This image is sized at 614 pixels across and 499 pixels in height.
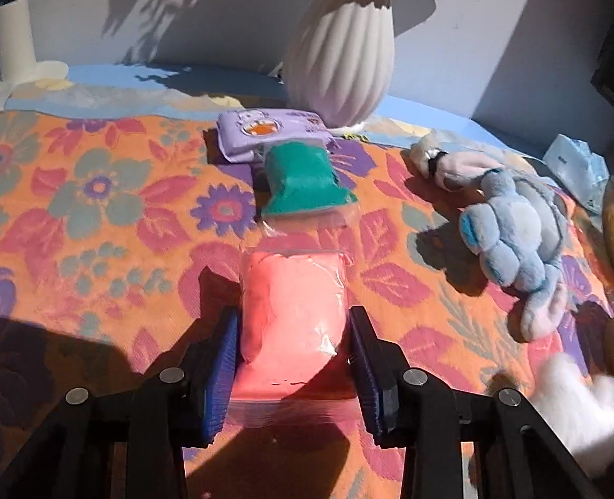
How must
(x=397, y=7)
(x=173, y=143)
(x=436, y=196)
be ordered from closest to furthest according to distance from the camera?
(x=173, y=143) → (x=436, y=196) → (x=397, y=7)

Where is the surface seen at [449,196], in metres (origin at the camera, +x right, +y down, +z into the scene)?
(0.116, -0.041, 0.244)

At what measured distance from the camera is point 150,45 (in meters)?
0.294

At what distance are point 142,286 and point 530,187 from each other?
25.5 cm

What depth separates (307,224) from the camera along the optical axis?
188 millimetres

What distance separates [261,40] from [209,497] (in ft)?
1.304

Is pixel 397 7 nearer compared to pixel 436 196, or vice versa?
pixel 436 196

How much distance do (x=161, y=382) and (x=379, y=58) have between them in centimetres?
24.3

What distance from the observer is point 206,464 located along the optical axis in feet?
0.327

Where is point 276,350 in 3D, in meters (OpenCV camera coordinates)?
(-0.009, 0.032, 0.099)

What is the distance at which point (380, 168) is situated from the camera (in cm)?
24.0

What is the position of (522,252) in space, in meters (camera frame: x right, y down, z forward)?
(0.138, 0.004, 0.175)

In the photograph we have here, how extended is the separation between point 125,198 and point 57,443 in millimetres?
150

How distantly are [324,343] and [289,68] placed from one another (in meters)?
0.218

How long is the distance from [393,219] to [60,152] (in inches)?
9.44

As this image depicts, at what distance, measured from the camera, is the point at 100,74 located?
274 millimetres

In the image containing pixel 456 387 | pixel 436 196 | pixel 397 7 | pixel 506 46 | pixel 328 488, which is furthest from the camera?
pixel 506 46

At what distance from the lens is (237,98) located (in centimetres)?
27.6

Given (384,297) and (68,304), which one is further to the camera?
(384,297)

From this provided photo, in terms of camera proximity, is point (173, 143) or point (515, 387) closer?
point (515, 387)

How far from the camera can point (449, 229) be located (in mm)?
218

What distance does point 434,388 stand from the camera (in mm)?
74

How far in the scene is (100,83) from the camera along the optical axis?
0.850 feet
